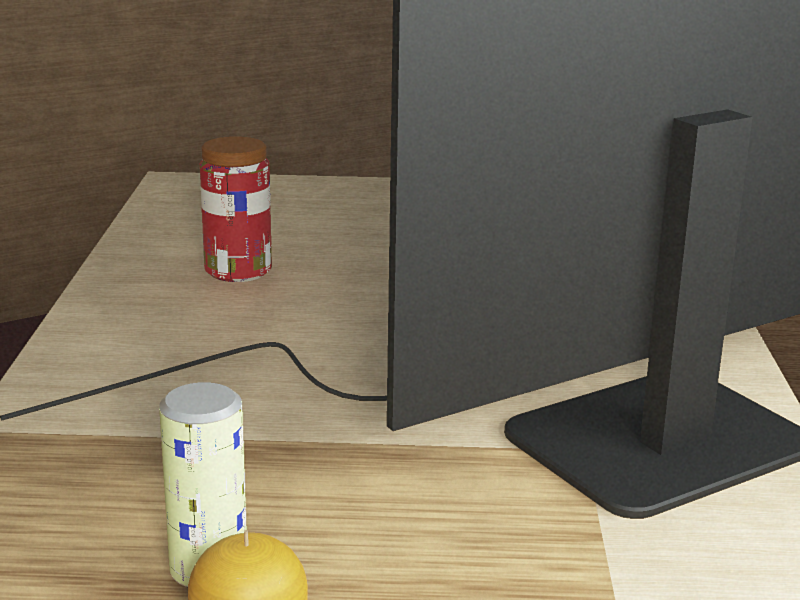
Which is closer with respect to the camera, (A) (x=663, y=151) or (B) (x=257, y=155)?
(A) (x=663, y=151)

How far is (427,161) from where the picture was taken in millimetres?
822

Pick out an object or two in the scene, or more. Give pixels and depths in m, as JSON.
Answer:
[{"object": "can", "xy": [201, 471], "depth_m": 0.811}]

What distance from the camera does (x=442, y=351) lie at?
0.885 meters

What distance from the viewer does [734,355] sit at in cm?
121.0

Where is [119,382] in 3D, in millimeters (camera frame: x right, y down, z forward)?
(-249, 73, 1125)

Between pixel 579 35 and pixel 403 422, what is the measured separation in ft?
0.957

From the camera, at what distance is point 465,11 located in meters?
0.798

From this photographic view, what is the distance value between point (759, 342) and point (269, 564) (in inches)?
25.49

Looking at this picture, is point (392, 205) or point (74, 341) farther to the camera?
point (74, 341)

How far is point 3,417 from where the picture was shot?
106.4 cm

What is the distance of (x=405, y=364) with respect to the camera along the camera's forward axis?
34.28 inches

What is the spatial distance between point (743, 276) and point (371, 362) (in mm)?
350

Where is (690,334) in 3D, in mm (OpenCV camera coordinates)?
(225, 27, 980)

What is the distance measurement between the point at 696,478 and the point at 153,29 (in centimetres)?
277.4

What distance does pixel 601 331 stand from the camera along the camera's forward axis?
0.964 meters

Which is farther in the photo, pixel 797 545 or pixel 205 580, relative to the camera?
pixel 797 545

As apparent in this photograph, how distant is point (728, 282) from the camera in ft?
3.226
